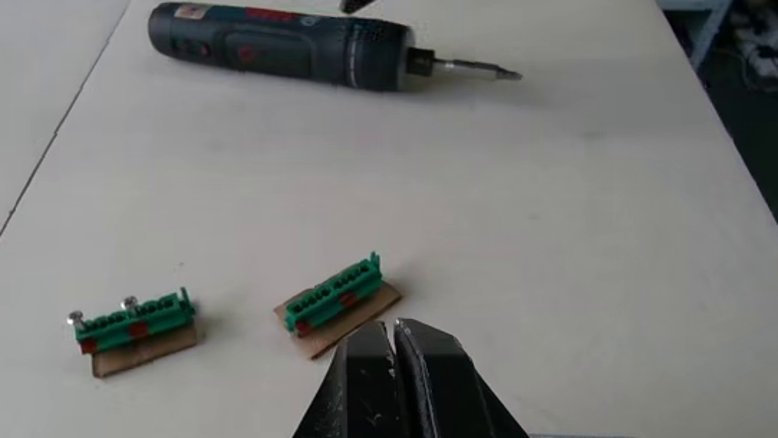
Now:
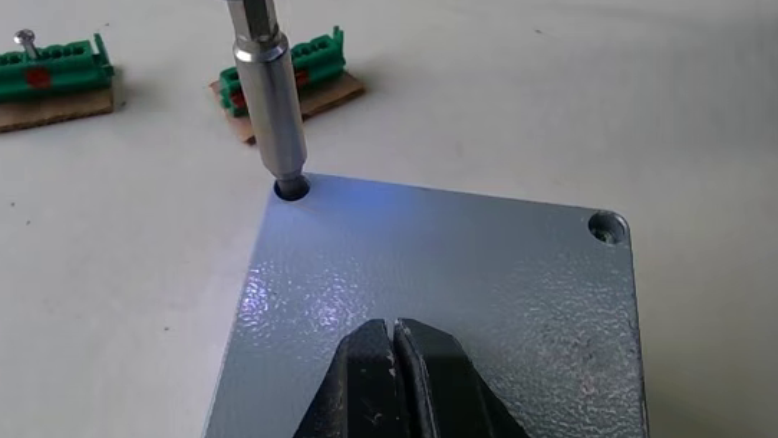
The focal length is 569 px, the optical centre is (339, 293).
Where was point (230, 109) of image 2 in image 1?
[294, 332]
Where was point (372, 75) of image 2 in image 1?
[405, 281]
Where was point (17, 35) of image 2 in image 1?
[123, 301]
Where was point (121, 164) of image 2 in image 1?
[211, 392]
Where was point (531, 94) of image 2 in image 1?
[540, 279]
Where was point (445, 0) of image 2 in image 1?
[453, 202]
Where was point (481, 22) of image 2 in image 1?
[487, 218]
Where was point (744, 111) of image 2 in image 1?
[723, 268]
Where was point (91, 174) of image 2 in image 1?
[188, 404]
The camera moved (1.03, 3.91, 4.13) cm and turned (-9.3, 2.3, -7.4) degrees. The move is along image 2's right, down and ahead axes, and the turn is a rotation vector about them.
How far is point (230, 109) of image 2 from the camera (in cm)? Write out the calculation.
In image 1: (294, 332)
Lens distortion: small
Without the rotation = (294, 332) rotated by (9.3, -2.3, 7.4) degrees = (272, 232)
Disparity in y = 232 - 109 = 123 px
Pixels from centre = 232 - 293 = -61 px
Depth = (focal length * move down - pixels from centre * move ahead) / disparity = (569 * 3.91 - (-61) * 4.13) / 123 = (2224.79 - (-251.93)) / 123 = 2476.72 / 123 = 20.1 cm
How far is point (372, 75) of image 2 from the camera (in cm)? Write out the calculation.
In image 1: (405, 281)
Lens distortion: small
Without the rotation = (405, 281) rotated by (9.3, -2.3, 7.4) degrees = (390, 195)
Disparity in y = 195 - 75 = 120 px
Pixels from centre = 195 - 293 = -98 px
Depth = (focal length * move down - pixels from centre * move ahead) / disparity = (569 * 3.91 - (-98) * 4.13) / 120 = (2224.79 - (-404.74)) / 120 = 2629.53 / 120 = 21.9 cm
